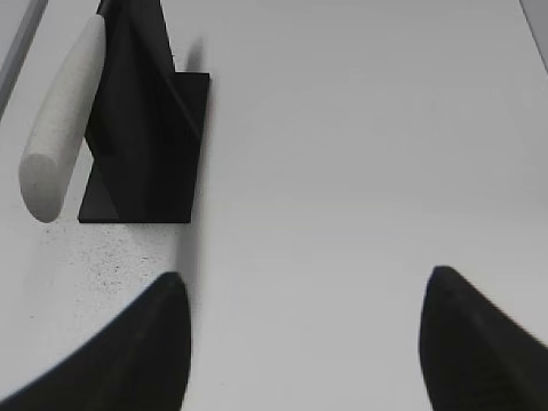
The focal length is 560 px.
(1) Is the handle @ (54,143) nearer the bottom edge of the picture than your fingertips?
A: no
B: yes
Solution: A
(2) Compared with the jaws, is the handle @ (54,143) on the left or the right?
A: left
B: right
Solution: A
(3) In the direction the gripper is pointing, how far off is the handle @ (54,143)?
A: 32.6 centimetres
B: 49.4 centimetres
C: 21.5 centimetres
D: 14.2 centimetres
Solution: D
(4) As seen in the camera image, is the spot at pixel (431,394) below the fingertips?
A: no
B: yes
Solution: B
